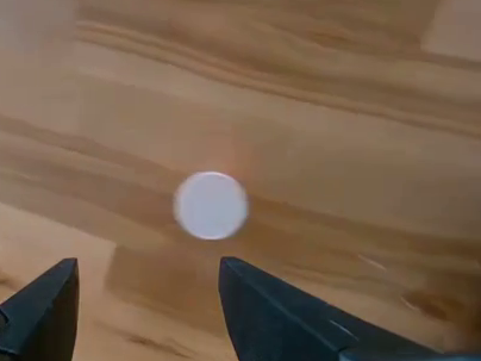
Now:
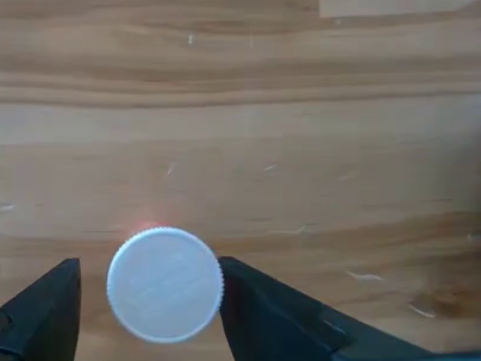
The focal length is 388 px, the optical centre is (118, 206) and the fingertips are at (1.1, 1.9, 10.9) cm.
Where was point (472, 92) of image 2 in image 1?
out of view
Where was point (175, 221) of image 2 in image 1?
[238, 174]
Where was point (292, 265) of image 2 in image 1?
[313, 234]
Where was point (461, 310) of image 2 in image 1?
[445, 315]
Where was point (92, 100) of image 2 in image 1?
[213, 73]
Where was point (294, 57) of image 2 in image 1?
[383, 79]
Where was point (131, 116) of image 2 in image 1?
[237, 92]
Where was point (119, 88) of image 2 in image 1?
[235, 69]
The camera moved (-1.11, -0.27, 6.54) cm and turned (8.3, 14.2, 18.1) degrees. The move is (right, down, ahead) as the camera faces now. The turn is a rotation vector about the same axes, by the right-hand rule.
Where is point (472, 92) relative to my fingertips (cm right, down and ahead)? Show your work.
In image 1: out of view, so can't triangulate
Depth: about 14.8 cm
Right of the camera = (x - centre x) * depth / focal length = (472 - 118) * 14.8 / 388 = 13.5 cm
Down from the camera = (y - centre y) * depth / focal length = (92 - 206) * 14.8 / 388 = -4.3 cm
From the fingertips = (right, down, depth) - fingertips = (13.5, -4.3, 14.8) - (1.1, 1.9, 10.9) = (12.4, -6.2, 3.9) cm
Would the fingertips close on that exact spot? no
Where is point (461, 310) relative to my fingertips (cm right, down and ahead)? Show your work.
In image 1: (445, 315)
Lens distortion: small
Without the rotation = (445, 315) rotated by (-8.3, -14.2, -18.1) degrees = (337, 273)
Disparity in x = 337 - 461 = -124 px
Pixels from centre = 337 - 118 = 219 px
Depth = (focal length * move right - pixels from centre * move ahead) / disparity = (388 * (-1.11) - 219 * 6.54) / (-124) = (-430.68 - 1432.26) / (-124) = -1862.94 / (-124) = 15.0 cm
Right of the camera: about 13.4 cm
Down from the camera: about 4.1 cm
From the fingertips = (right, down, depth) - fingertips = (13.4, 4.1, 15.0) - (1.1, 1.9, 10.9) = (12.3, 2.2, 4.1) cm
Would the fingertips close on that exact spot? no
